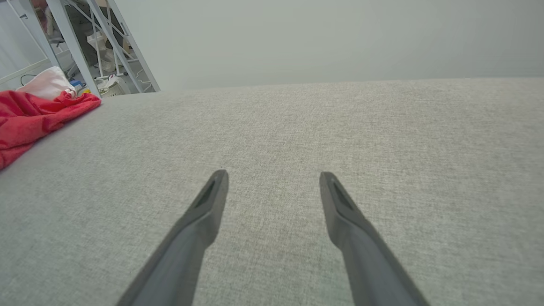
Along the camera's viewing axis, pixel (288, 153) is 0.176 m out.
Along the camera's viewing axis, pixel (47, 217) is 0.177 m out.
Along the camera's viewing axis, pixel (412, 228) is 0.114 m out.
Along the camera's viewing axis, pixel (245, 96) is 0.275 m out.
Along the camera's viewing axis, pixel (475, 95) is 0.197 m out.
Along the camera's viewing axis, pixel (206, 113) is 0.262 m out.
